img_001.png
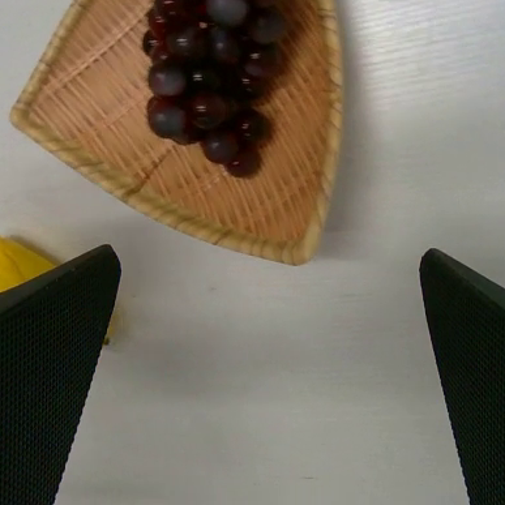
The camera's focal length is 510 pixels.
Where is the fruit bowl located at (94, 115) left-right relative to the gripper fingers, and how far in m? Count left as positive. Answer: 0.124
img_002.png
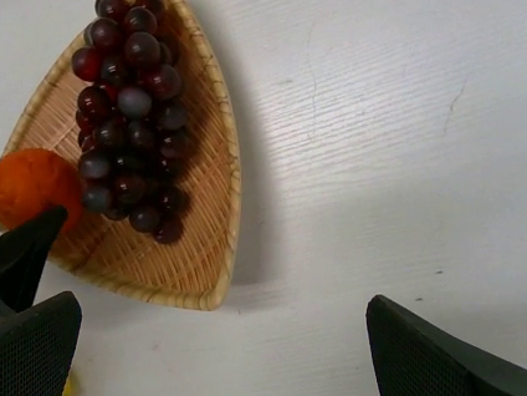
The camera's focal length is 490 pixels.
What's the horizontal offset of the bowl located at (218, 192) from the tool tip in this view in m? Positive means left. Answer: 0.011
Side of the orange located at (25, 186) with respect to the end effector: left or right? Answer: left
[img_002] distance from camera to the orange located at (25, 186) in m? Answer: 0.321
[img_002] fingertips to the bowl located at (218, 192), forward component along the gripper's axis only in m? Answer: 0.156
